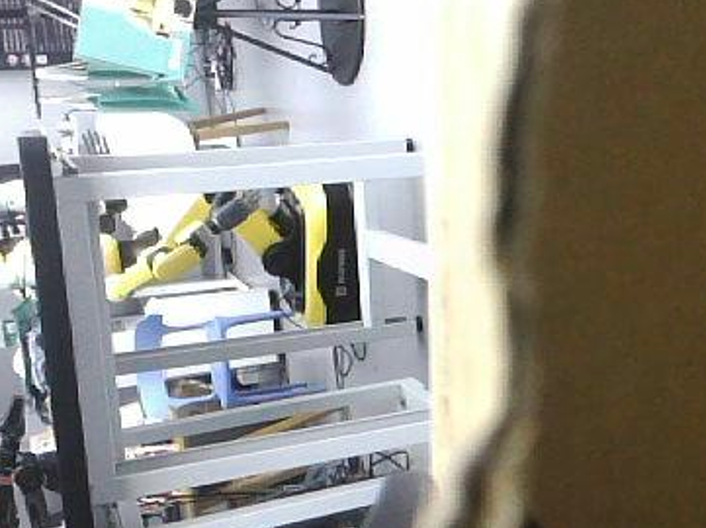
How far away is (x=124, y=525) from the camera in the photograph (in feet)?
6.410

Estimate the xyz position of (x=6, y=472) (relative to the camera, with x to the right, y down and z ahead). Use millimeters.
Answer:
(-775, 472, 2271)

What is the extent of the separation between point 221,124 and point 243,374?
3.999 ft

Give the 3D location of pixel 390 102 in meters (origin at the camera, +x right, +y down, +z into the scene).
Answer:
(0.126, -0.542, 3.257)

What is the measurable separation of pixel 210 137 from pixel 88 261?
9.919 ft

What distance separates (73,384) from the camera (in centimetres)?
175.1

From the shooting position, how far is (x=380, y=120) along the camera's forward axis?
335.6cm

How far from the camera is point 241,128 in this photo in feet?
15.730

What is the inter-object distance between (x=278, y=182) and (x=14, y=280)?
48.09 inches

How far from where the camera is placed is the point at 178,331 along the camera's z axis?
181.28 inches

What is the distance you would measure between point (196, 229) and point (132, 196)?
1.722 metres

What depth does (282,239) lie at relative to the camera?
377.0 cm

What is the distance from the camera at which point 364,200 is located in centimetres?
322.6

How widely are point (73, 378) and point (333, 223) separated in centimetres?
187.3

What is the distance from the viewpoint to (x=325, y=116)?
3.932 meters

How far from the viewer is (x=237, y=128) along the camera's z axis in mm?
4794

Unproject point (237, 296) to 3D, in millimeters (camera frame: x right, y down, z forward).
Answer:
(-572, 163, 4901)
